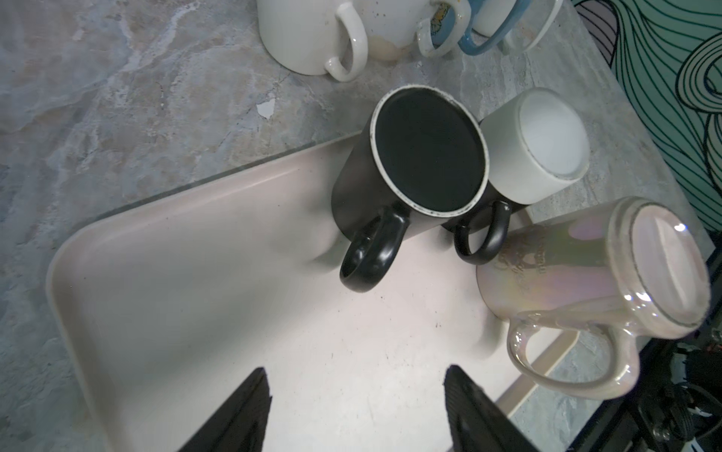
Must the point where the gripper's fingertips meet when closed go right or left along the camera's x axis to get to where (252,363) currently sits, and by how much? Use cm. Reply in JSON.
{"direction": "left", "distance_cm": 7.3}

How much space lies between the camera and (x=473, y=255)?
20.5cm

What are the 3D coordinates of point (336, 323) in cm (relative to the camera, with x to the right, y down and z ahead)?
(-1.5, 6.8, 20.4)

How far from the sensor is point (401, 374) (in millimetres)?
210

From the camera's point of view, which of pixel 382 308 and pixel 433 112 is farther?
pixel 382 308

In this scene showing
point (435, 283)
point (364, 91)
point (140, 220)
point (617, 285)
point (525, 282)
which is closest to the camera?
point (617, 285)

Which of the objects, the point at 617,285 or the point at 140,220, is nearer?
the point at 617,285

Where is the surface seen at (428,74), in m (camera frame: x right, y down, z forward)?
(0.086, -0.174, 0.299)

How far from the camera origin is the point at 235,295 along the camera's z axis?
0.187 m

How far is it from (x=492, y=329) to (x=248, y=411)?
23.9 cm

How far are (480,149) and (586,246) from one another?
95mm

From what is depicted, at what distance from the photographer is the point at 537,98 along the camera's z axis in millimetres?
175

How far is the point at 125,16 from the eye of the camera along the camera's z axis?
21.0cm

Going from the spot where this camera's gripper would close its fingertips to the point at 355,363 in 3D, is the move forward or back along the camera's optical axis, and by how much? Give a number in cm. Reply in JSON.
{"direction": "forward", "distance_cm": 10.7}

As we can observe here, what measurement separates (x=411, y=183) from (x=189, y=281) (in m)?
0.165

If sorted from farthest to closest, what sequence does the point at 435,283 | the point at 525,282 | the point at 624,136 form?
the point at 624,136 > the point at 435,283 > the point at 525,282

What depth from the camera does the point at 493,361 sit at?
0.782ft

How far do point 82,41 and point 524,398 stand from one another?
457mm

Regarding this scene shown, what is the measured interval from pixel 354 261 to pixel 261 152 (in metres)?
0.125

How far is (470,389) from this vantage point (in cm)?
7.8

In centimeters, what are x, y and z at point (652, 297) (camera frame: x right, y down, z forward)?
(17.1, 3.4, 14.5)

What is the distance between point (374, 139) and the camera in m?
0.137

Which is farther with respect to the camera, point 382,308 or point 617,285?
point 382,308

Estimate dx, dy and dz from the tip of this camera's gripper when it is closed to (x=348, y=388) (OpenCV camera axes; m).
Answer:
(-0.005, 0.061, 0.102)

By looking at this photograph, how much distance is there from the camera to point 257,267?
0.641 feet

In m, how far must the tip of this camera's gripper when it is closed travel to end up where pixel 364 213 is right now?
0.098

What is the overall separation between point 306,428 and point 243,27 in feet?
1.072
